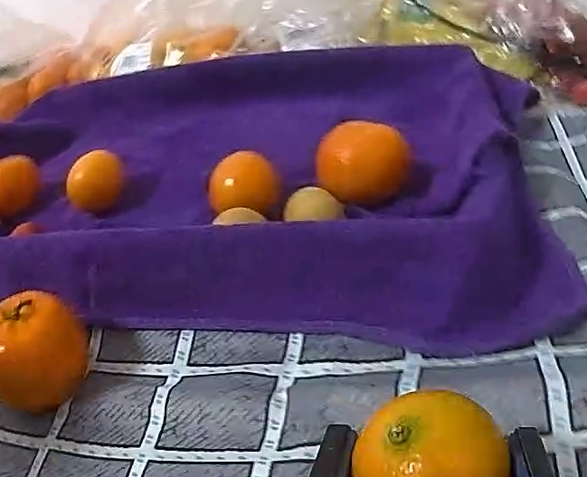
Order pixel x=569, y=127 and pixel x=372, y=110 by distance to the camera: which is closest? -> pixel x=569, y=127
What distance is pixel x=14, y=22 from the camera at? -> 44.7 centimetres
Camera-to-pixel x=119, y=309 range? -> 21.1 centimetres
